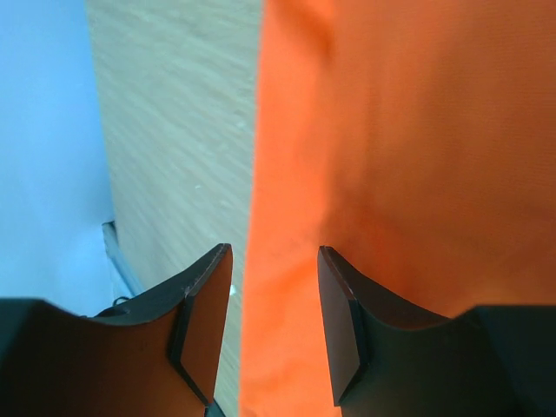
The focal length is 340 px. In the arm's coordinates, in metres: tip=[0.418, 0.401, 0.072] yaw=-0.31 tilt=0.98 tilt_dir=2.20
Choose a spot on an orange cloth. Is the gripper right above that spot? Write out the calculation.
Orange cloth: at (406, 147)
Where the gripper would land: (336, 225)
Error right in the picture ≈ 0.034 m
Error up in the picture ≈ 0.045 m
Picture right, in the arm's axes = (cos(yaw), sin(yaw)) = (cos(-0.31), sin(-0.31)) = (0.952, -0.305)
Picture up, in the arm's axes = (-sin(yaw), cos(yaw)) = (0.305, 0.952)
Move = error right · picture right + error up · picture up = 0.034 · (0.952, -0.305) + 0.045 · (0.305, 0.952) = (0.046, 0.032) m
Target = tip + move = (0.418, 0.401) + (0.046, 0.032) = (0.464, 0.433) m
Distance to move = √(0.046² + 0.032²) = 0.056 m
Lined up (within 0.02 m)? 0.056 ≥ 0.02, so no
